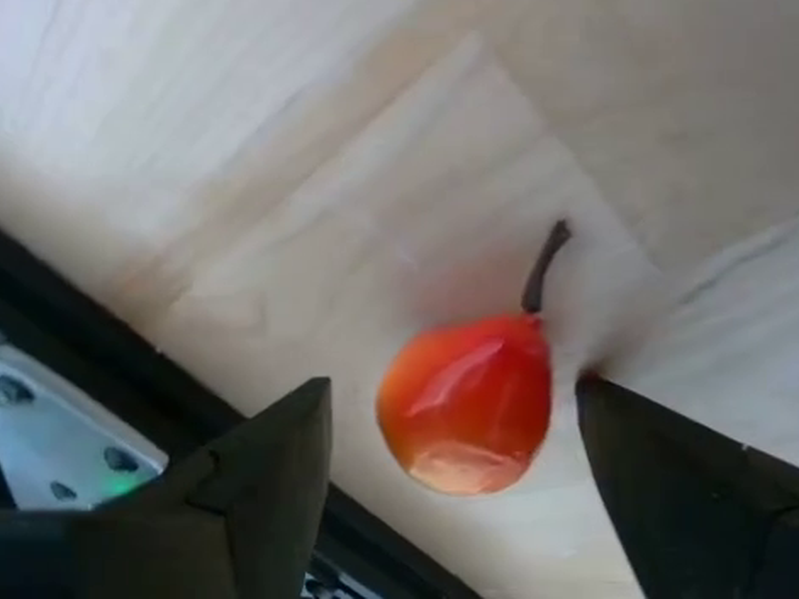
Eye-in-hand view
<question>Where, left or right, would the dark stem near (560, 235) be in a top-bottom flipped copy of the picture?
(a) right (b) left</question>
<answer>a</answer>
<question>If y increases upward from the bottom of the image, is the y of the dark stem near (560, 235) minus the y of the small orange toy pear near (465, 386) positive or negative?
(a) negative (b) positive</question>
<answer>b</answer>
